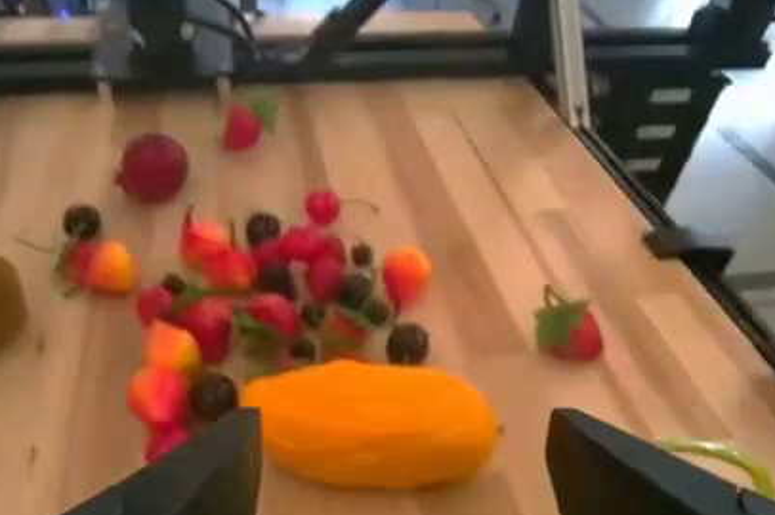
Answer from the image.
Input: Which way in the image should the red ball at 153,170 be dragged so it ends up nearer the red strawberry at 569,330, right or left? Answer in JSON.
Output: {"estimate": "right"}
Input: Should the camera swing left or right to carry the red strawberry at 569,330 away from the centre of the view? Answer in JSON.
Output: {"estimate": "left"}
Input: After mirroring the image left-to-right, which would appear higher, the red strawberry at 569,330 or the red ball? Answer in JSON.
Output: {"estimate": "the red ball"}
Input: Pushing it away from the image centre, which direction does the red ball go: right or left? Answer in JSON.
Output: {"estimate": "left"}
